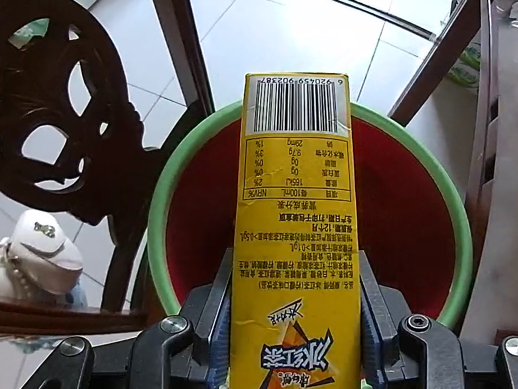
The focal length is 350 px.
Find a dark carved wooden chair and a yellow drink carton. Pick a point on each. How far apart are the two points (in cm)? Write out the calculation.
Dark carved wooden chair: at (35, 112), depth ~ 20.7 cm
Yellow drink carton: at (296, 247), depth ~ 9.3 cm
Offset in the image plane ~ 20.6 cm
Depth offset = 20.7 - 9.3 = 11.4 cm
Straight-line distance = sqrt(offset in the image plane**2 + depth offset**2) = sqrt(20.6**2 + 11.4**2) = 23.5 cm
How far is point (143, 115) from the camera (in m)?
1.017
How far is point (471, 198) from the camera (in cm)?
28.0
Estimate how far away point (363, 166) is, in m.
0.326
